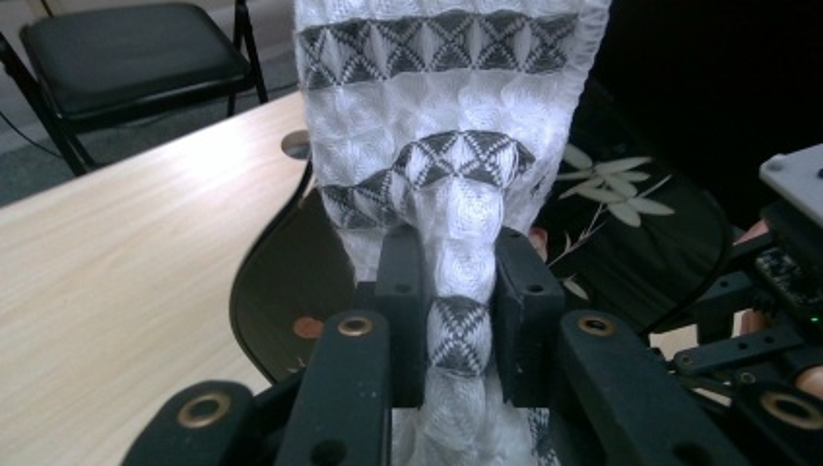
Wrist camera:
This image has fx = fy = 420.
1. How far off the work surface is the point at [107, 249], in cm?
0.0
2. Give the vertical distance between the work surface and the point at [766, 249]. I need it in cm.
16.2
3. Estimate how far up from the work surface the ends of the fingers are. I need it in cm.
21.2
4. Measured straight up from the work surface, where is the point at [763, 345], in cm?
15.2
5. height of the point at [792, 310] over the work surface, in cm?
16.0
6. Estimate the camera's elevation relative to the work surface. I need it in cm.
30.3
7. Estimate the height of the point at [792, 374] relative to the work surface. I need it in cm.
15.3
